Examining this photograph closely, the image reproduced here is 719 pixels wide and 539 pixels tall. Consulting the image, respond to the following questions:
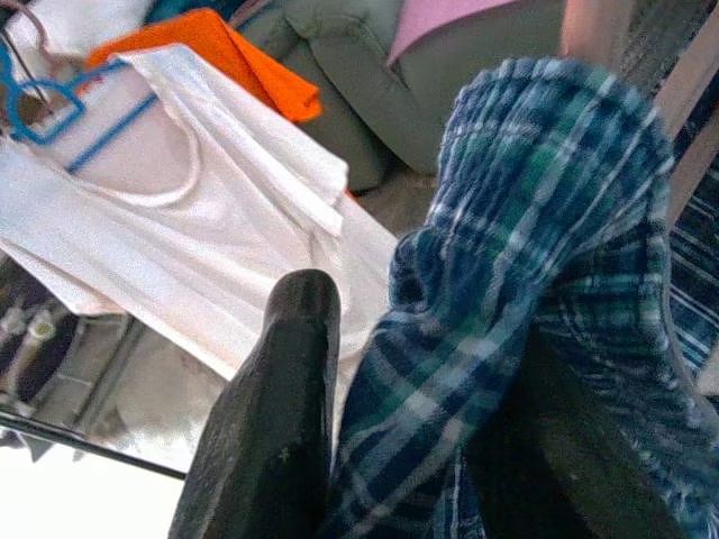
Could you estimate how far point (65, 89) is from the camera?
0.57 metres

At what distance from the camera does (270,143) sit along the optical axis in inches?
25.71

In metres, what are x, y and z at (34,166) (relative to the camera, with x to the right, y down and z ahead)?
(-0.437, -0.135, 0.600)

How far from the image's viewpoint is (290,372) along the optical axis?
64 millimetres

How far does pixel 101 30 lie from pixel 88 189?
0.59 meters

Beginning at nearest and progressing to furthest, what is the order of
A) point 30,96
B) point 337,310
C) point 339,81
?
point 337,310 → point 30,96 → point 339,81

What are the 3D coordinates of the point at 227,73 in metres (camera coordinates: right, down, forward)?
(-0.198, -0.285, 0.661)

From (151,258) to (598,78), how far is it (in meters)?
0.73

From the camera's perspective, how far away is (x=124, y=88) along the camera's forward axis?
0.58m

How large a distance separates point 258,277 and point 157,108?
1.000 feet

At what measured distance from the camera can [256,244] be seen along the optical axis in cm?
75.5

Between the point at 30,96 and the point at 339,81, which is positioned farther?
the point at 339,81

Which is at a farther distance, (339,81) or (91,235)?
(339,81)

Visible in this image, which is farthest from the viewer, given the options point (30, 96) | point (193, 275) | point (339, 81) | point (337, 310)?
point (339, 81)

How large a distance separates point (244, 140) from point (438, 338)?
617 mm

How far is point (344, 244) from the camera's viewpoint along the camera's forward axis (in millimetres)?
812

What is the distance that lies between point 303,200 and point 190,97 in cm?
20.7

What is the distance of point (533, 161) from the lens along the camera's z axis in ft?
0.23

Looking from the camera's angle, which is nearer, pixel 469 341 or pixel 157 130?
pixel 469 341

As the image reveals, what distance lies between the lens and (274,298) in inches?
3.57

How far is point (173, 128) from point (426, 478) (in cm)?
65.9

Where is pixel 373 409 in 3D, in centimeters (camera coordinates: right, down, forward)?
(0.1, 2.0, 6.3)

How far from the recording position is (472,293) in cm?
6.6
